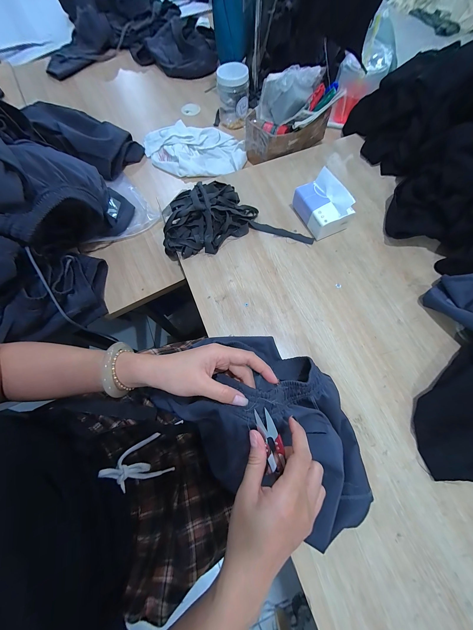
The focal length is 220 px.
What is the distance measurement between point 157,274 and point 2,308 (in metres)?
0.29

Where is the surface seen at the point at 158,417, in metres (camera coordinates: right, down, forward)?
(-0.137, 0.181, 0.388)

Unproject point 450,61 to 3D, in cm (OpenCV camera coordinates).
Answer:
(44.2, -52.5, 45.5)

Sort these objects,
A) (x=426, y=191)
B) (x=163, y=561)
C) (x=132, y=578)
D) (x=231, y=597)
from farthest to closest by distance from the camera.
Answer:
(x=426, y=191) > (x=163, y=561) > (x=132, y=578) > (x=231, y=597)

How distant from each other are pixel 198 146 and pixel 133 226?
0.33 metres

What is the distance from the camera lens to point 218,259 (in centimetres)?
50.5

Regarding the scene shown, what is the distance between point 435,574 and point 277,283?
1.694ft

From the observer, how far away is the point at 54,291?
1.402ft

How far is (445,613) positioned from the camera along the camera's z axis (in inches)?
12.02

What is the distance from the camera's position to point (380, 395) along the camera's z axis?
15.97 inches

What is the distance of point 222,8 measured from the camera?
55.6cm

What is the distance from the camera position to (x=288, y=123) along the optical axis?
0.56 metres

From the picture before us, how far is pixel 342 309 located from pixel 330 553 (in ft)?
1.32

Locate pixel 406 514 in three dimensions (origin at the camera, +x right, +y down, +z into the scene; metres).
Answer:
(0.268, 0.313, 0.346)

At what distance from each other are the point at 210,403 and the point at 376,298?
410 mm

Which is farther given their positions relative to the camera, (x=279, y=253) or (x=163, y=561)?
(x=279, y=253)

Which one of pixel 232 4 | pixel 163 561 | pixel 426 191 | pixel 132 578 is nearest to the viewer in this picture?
pixel 132 578

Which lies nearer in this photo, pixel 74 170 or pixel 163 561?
pixel 163 561

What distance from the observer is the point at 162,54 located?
0.81 metres

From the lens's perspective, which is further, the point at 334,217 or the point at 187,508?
the point at 334,217

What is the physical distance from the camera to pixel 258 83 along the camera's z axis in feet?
2.42

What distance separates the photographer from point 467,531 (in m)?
0.34

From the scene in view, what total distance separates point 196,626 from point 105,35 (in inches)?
67.08
